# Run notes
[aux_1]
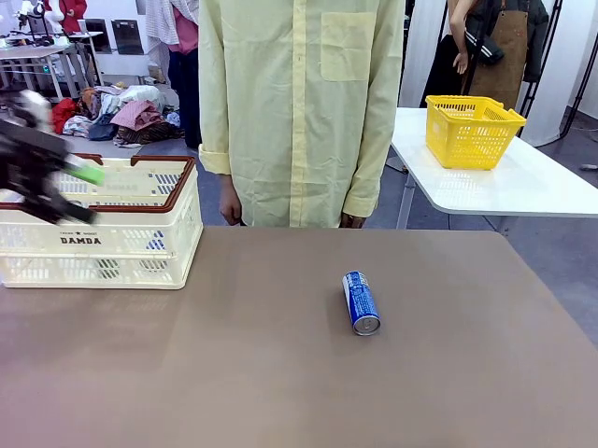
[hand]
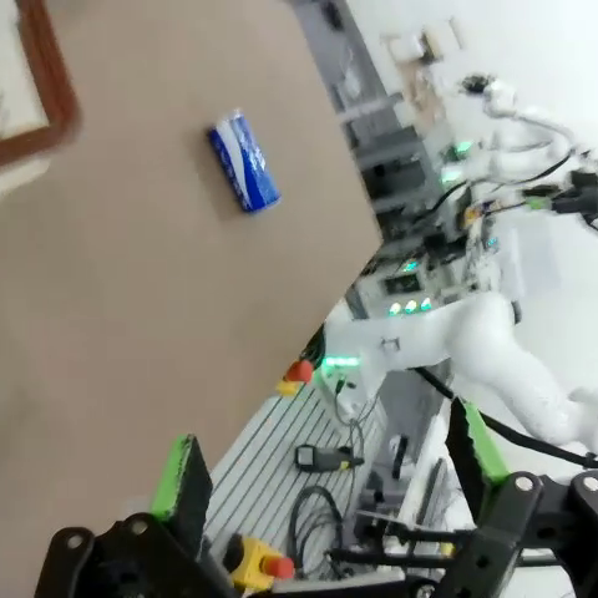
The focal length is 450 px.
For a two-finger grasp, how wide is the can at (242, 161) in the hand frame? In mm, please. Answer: Approximately 54 millimetres.
